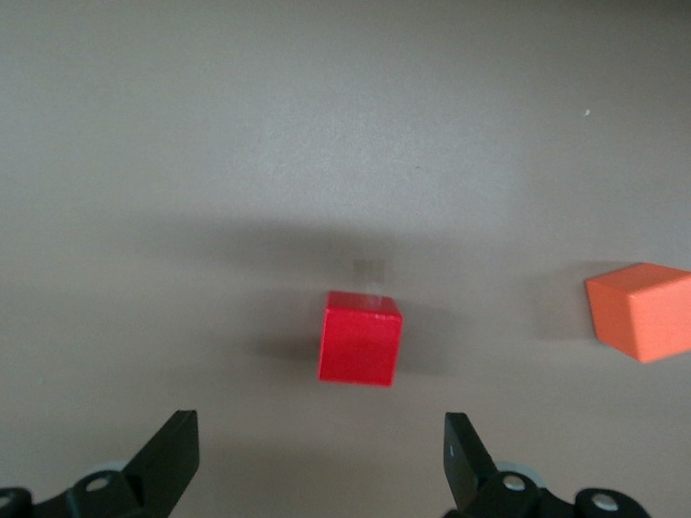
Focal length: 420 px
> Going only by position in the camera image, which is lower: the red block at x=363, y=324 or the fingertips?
the fingertips
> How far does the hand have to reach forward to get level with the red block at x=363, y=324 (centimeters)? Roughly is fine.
9 cm
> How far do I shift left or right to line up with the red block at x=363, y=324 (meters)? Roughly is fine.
0.02 m right
